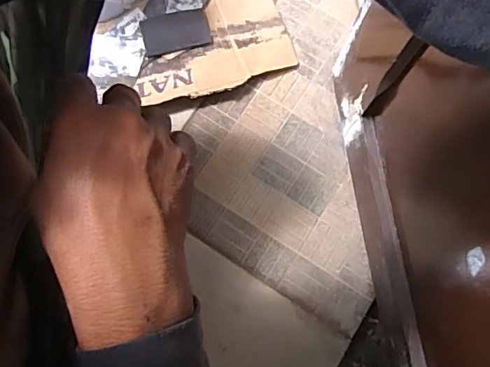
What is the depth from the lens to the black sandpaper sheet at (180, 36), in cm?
84.3
